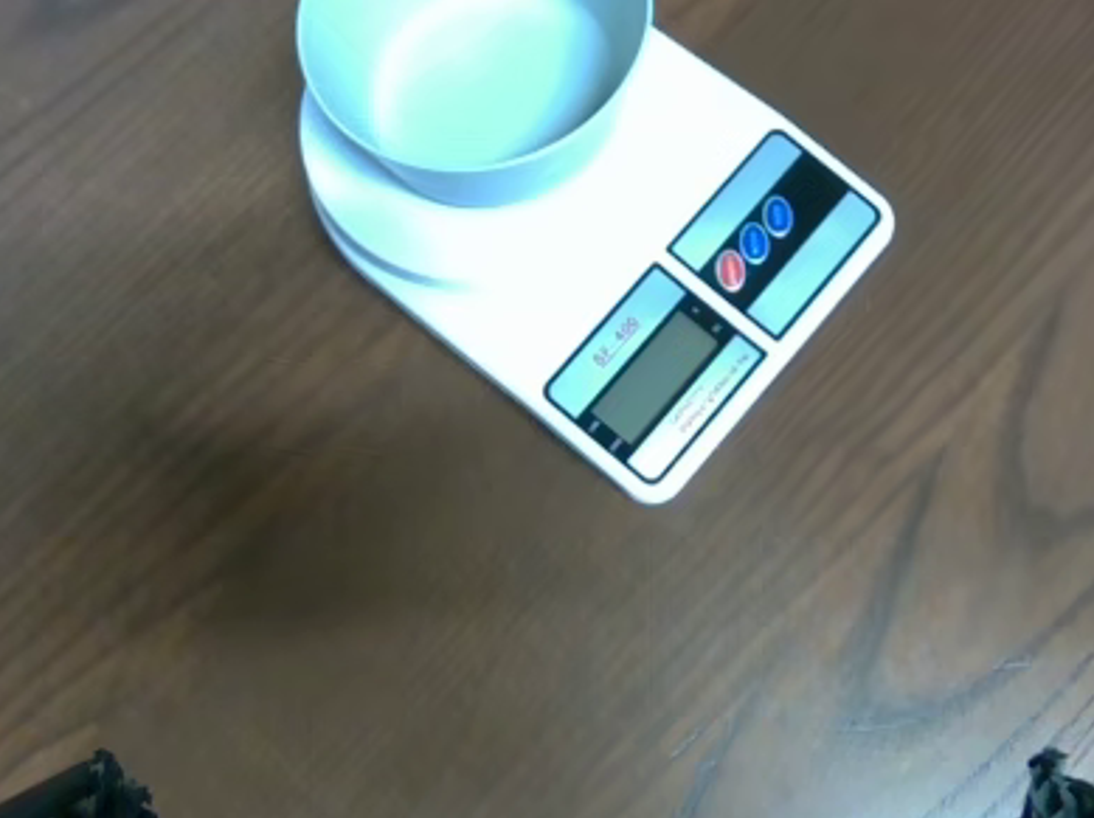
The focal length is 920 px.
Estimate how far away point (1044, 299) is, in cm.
35.6
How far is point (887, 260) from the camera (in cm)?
36.3
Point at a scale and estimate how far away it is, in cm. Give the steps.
Location: (628, 293)
Edge pixels: (450, 348), (691, 54)
Size in the image = √((691 - 450)² + (348 - 54)²) = 380 px
True size ≈ 15.2 cm
Distance = focal length × true size / size in the image = 920 × 15.2 / 380 = 36.8 cm
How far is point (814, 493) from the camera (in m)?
0.35
